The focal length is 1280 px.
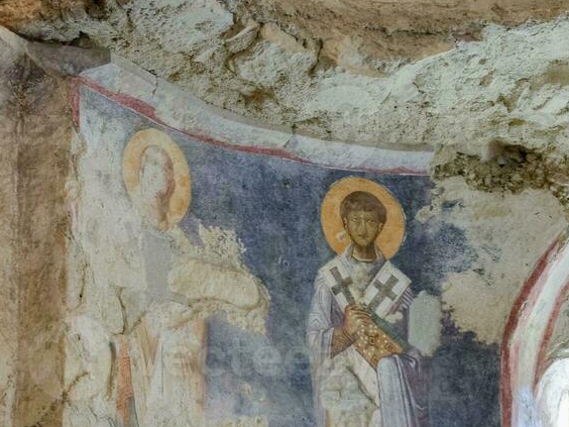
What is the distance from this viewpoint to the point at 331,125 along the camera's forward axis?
187 inches

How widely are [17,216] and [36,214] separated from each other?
0.23 feet

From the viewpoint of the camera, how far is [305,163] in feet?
15.9

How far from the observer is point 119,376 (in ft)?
13.2

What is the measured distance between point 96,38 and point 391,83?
1033mm

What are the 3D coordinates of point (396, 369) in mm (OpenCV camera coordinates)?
(418, 587, 4936)

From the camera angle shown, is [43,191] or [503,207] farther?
[503,207]

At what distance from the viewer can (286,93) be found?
176 inches

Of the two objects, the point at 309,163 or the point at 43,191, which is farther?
the point at 309,163

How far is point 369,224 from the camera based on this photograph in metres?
4.99

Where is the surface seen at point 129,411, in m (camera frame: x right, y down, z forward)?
(-0.49, 0.62, 4.03)

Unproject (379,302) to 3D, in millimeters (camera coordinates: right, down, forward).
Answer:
(358, 337, 4974)

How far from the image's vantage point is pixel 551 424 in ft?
17.5

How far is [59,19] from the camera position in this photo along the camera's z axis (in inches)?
157

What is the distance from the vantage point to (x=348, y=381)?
481cm

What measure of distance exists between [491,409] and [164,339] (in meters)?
1.48

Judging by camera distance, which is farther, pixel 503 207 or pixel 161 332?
pixel 503 207

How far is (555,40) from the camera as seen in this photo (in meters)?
4.27

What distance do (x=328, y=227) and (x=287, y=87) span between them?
0.70 meters

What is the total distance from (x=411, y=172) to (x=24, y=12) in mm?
1734

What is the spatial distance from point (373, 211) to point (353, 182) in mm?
140
